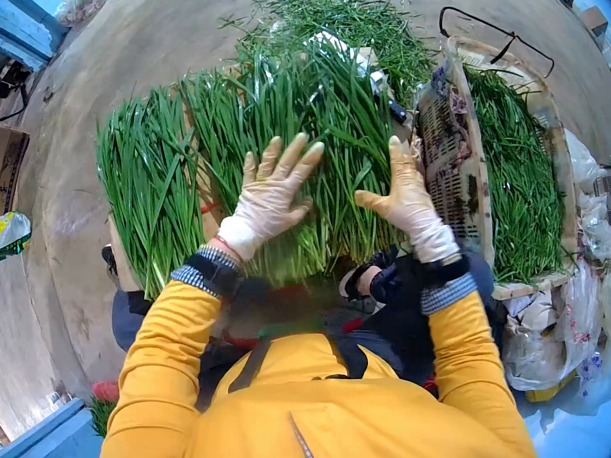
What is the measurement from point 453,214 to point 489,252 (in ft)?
0.60

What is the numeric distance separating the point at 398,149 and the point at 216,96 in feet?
1.10

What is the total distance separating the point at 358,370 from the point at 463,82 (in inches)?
24.81

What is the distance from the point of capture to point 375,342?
37.1 cm

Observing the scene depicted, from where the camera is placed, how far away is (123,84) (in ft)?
2.75

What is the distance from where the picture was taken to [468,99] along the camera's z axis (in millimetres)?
448

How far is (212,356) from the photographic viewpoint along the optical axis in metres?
0.46

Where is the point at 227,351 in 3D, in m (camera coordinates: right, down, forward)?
(-0.163, 0.260, 0.480)

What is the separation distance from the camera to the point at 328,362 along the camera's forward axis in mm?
319

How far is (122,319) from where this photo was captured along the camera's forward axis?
1.437 ft

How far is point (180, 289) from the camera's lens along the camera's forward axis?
0.914ft

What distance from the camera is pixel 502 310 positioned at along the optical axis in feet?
2.67

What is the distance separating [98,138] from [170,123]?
0.685 feet

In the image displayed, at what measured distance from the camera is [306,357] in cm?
33.3

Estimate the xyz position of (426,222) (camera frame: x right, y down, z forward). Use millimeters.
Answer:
(163, -9, 318)

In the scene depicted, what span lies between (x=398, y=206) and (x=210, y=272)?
26.2 cm

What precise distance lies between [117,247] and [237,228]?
0.32 m

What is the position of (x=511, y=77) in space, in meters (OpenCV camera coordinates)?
(0.708, -0.509, 0.538)
